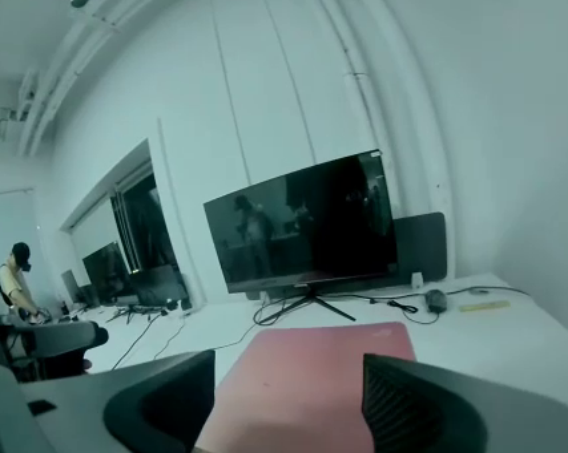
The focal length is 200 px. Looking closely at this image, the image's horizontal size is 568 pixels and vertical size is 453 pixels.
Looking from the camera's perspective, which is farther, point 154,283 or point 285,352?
point 154,283

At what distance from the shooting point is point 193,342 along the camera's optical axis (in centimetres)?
61.7

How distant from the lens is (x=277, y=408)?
291 mm

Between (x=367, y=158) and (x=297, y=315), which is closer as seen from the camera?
(x=367, y=158)

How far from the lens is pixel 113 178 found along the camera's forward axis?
4.495ft

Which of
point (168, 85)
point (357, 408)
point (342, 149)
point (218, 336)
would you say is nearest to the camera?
point (357, 408)

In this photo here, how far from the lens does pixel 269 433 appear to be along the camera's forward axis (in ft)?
0.775

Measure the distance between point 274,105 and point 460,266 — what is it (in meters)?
1.013

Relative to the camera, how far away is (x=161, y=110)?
1.048 meters

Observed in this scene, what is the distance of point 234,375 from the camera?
41.1cm

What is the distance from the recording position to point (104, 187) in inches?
57.02

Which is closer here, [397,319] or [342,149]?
[397,319]

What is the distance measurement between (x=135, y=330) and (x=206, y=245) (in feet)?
1.978

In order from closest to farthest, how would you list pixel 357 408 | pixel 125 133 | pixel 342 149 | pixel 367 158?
pixel 357 408 < pixel 367 158 < pixel 342 149 < pixel 125 133

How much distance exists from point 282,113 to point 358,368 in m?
0.945

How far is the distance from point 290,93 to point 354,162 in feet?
1.669

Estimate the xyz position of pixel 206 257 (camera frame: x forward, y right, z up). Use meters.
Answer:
(1.051, -0.421, -0.159)

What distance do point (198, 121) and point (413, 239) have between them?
3.653ft

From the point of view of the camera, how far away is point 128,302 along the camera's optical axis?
3.291ft

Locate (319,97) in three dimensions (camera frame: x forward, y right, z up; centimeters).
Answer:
(78.0, 14.5, 53.9)

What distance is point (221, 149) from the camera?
3.118 ft

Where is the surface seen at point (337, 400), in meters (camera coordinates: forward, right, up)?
(0.281, 0.100, -0.318)

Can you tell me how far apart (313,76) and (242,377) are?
43.18 inches
